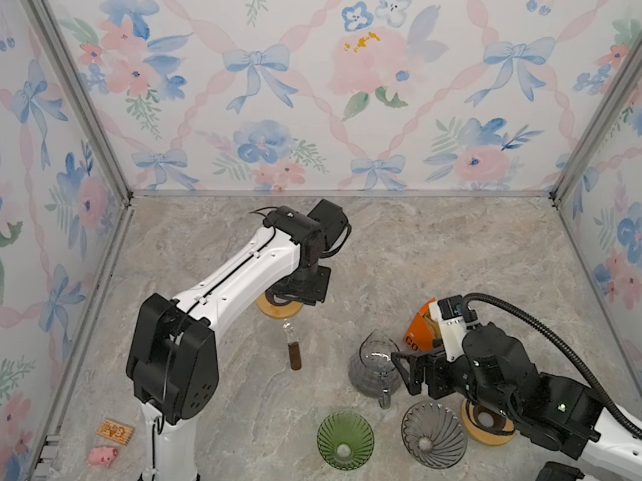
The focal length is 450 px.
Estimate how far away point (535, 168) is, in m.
1.228
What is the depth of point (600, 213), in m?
1.119
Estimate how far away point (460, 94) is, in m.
1.065
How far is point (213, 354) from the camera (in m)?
0.504
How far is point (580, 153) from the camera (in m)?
1.162
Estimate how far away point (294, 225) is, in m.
0.640
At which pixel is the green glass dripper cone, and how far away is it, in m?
(345, 441), 0.827 m
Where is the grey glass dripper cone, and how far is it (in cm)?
(432, 431), 82.0 cm
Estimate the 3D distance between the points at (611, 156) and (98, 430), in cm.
126.0
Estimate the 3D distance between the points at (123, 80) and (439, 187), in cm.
84.7
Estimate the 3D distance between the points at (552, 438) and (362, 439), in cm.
34.5
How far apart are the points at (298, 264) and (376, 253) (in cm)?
52.0
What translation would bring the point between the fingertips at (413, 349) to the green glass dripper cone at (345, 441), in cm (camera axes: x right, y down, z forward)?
-11.2, 17.9, 5.3
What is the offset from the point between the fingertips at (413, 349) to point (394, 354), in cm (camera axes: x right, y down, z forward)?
-3.9, -0.1, -3.8
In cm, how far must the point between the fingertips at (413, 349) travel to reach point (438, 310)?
11.7
